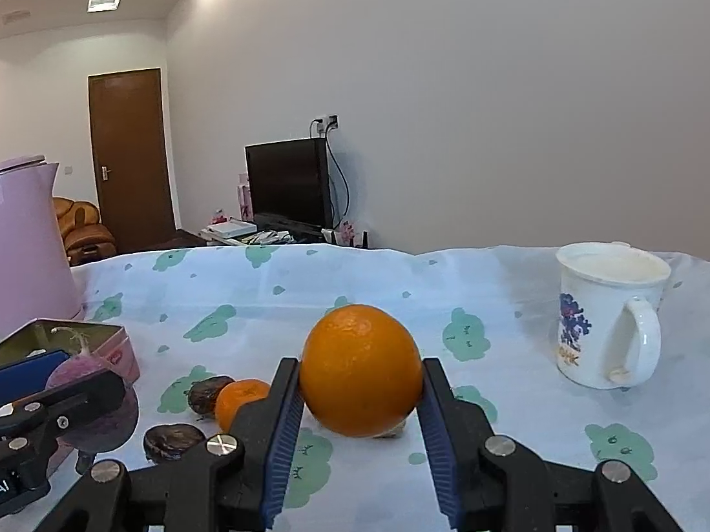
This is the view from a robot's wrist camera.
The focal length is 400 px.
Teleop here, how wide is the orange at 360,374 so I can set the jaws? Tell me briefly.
I'd estimate 34 millimeters.
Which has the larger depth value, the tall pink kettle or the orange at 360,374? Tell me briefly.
Farther: the tall pink kettle
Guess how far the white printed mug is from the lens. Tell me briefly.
About 230 millimeters from the camera.
